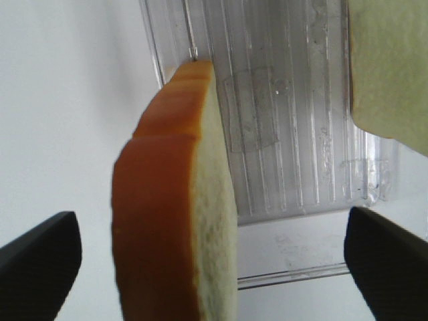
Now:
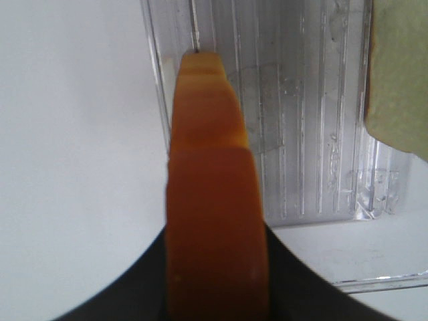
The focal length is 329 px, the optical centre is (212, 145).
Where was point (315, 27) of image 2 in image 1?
[299, 31]
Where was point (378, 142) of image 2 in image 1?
[366, 134]
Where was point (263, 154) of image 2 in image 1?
[260, 150]
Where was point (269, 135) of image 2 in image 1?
[264, 132]
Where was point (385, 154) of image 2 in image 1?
[374, 144]
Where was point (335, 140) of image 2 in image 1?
[325, 133]
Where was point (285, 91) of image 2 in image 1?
[276, 92]
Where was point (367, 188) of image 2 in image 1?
[360, 177]
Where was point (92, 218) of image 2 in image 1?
[107, 218]
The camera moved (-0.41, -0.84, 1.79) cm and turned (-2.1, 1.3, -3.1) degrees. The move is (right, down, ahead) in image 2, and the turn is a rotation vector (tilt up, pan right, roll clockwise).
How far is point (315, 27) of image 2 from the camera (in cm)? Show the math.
Match in image 1: (299, 31)
Lens distortion: small
With the camera's turn undone = (299, 31) rotated by (2.1, -1.3, 3.1) degrees = (299, 23)
Disparity in x = 299 - 315 = -16 px
Pixels from centre = 299 - 212 = 87 px
Depth = (focal length · move right - pixels from centre · move ahead) / disparity = (329 · (-0.41) - 87 · 1.79) / (-16) = (-134.89 - 155.73) / (-16) = -290.62 / (-16) = 18.2 cm
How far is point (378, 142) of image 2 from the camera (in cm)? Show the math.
Match in image 1: (366, 134)
Lens distortion: small
With the camera's turn undone = (366, 134) rotated by (2.1, -1.3, 3.1) degrees = (358, 130)
Disparity in x = 358 - 378 = -20 px
Pixels from centre = 358 - 212 = 146 px
Depth = (focal length · move right - pixels from centre · move ahead) / disparity = (329 · (-0.41) - 146 · 1.79) / (-20) = (-134.89 - 261.34) / (-20) = -396.23 / (-20) = 19.8 cm
